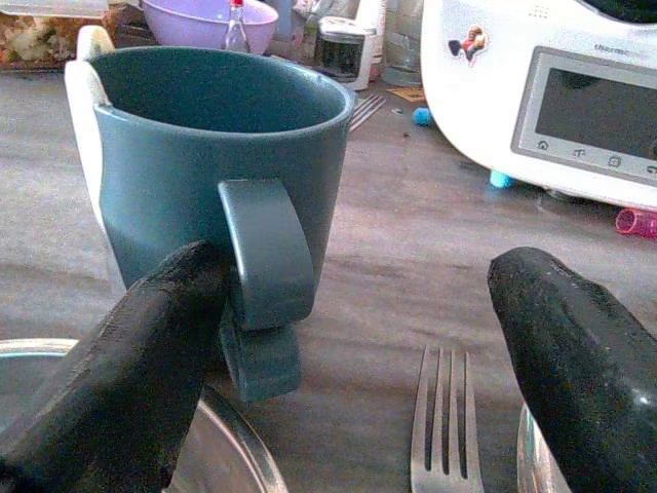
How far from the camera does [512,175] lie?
0.308 m

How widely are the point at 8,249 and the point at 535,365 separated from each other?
0.712 feet

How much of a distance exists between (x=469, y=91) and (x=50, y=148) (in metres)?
0.298

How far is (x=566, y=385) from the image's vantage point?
0.223 ft

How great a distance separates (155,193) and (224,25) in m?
0.363

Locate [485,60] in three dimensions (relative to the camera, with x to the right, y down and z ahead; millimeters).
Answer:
(119, -139, 316)

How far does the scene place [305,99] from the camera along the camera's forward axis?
154 mm

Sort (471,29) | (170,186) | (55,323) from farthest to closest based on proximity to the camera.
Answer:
1. (471,29)
2. (55,323)
3. (170,186)

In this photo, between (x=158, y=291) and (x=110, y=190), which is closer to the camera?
(x=158, y=291)

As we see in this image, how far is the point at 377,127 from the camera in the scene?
1.318 ft

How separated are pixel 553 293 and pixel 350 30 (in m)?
0.458

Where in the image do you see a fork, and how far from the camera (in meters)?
(442, 421), 0.146 meters

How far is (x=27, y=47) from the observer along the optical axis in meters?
0.364

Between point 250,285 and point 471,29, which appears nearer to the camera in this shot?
point 250,285

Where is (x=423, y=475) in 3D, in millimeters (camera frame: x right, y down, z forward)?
(29, 72, 127)

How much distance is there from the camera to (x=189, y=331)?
0.074 metres

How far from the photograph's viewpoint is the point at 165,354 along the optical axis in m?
0.065

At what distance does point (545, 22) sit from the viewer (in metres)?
0.316
